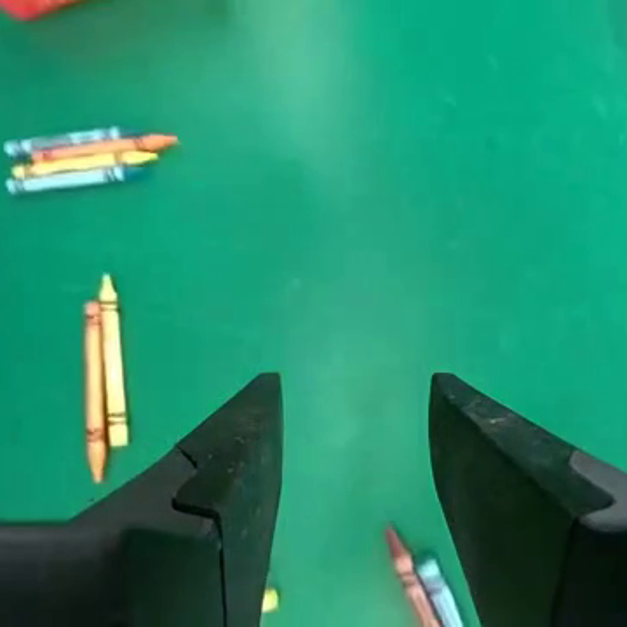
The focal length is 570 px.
**Given the fingertips' 20 centimeters straight-line range, does the orange crayon seen at (152, 141) lie out of range?**
Yes

**What lateral direction should the gripper take to retreat from the teal-blue crayon seen at (110, 175)?**
Right

